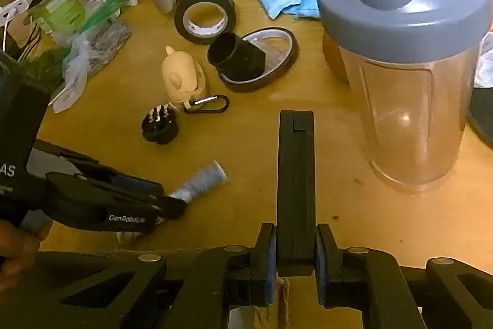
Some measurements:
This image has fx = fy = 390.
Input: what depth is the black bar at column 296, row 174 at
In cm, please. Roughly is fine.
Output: 14cm
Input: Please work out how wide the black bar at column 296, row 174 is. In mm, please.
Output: 14mm
